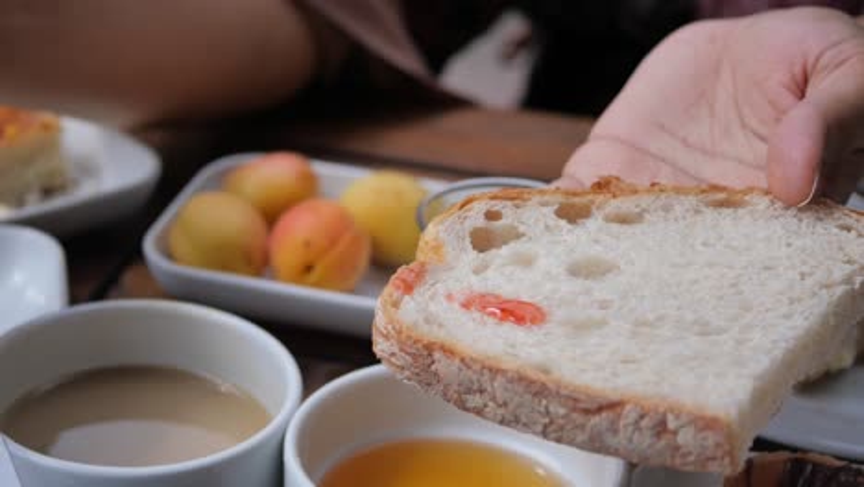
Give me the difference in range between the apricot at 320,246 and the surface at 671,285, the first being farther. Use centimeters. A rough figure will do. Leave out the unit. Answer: 16
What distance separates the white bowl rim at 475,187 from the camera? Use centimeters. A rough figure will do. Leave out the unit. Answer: 82
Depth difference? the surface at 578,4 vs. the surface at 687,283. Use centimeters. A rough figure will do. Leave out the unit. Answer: 40
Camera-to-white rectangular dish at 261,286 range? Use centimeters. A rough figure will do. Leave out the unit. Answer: 76
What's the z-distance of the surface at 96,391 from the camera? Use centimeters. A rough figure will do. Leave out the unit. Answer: 69
